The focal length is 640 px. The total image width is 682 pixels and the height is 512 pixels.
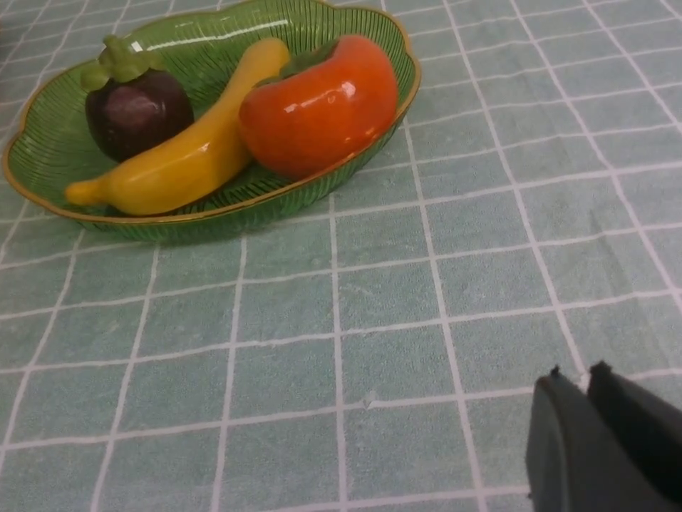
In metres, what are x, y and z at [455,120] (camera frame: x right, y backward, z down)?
(0.069, -0.396, -0.082)

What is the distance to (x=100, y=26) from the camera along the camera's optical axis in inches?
23.87

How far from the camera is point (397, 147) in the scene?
1.261 feet

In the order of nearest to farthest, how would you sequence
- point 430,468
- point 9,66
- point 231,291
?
1. point 430,468
2. point 231,291
3. point 9,66

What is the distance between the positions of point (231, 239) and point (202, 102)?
155mm

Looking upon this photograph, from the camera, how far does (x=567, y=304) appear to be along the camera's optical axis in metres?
0.281

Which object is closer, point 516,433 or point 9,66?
point 516,433

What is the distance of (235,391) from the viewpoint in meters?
0.273

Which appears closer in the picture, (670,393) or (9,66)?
(670,393)

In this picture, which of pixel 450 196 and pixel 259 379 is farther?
pixel 450 196

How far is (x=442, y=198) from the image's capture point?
344mm

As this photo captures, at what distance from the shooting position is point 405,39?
408 millimetres

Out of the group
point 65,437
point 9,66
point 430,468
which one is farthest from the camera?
point 9,66

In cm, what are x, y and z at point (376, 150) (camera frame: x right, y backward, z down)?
(1.9, -34.7, -5.7)

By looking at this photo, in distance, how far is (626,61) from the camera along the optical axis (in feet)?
1.357

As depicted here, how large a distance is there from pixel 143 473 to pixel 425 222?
0.178 meters

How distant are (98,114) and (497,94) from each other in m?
0.241

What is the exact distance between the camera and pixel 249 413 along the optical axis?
0.264m

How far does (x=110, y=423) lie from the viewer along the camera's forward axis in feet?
0.890

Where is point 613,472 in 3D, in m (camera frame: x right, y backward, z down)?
(0.034, -0.082, 0.027)

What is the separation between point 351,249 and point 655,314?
0.139 m

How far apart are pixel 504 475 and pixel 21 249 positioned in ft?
0.951

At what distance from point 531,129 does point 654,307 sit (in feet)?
0.465
